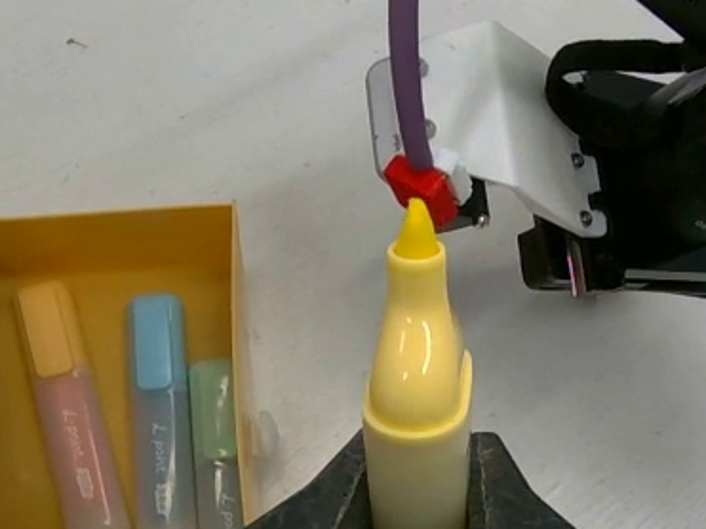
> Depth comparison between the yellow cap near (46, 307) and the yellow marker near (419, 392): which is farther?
The yellow cap is further away.
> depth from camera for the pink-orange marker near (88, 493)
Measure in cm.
Around 30 cm.
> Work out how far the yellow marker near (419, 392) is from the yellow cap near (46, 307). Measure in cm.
It comes to 27 cm.
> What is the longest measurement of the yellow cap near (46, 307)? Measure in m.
It's about 0.04 m long.
